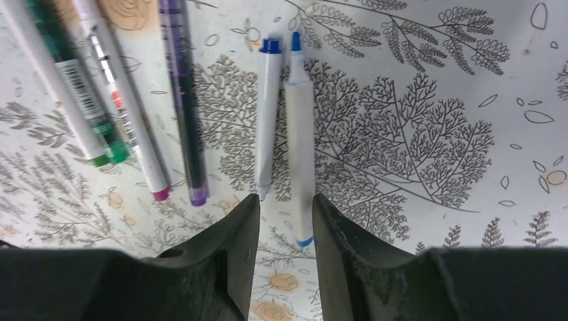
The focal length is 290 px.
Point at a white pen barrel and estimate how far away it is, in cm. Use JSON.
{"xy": [299, 93], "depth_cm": 12.5}
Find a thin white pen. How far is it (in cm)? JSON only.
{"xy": [93, 23], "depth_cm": 13.0}
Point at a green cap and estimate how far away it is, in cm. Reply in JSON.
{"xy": [101, 160], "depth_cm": 17.0}
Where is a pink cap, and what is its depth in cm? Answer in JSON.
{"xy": [160, 195], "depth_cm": 17.3}
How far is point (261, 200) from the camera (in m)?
0.163
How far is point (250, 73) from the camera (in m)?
0.134
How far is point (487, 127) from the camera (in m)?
0.123
